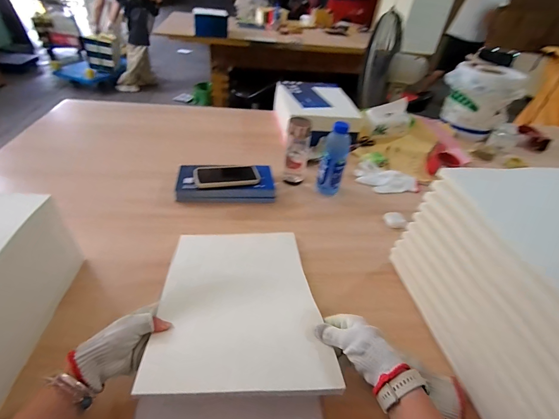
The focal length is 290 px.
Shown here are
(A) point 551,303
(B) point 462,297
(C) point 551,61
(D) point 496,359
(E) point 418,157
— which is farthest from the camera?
(C) point 551,61

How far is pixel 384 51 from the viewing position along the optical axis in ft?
4.29

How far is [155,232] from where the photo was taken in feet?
2.14

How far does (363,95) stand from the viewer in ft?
4.13

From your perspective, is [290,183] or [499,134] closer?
[290,183]

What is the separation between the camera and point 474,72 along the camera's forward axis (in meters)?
1.13

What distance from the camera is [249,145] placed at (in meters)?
1.02

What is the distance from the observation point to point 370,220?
0.78 metres

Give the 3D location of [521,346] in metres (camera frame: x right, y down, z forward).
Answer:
(0.306, 0.173, 0.367)

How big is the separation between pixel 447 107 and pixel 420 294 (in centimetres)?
102.2

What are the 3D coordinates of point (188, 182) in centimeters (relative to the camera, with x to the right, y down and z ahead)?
(-23.8, -7.0, 75.8)

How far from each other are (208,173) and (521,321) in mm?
687

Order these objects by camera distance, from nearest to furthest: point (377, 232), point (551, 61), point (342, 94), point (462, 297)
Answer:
point (462, 297) < point (377, 232) < point (342, 94) < point (551, 61)

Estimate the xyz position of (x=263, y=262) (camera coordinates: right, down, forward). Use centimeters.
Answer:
(-3.2, 10.4, 57.4)

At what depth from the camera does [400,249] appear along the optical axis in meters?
0.61

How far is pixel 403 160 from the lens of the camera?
1025mm

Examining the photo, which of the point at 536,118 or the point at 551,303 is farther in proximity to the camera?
the point at 536,118

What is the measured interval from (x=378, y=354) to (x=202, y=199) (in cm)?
55.0

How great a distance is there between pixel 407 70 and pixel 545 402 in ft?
4.30

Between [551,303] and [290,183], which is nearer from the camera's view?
[551,303]

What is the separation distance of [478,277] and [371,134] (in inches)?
29.87

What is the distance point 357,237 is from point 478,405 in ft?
1.26

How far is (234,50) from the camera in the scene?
236.7 cm
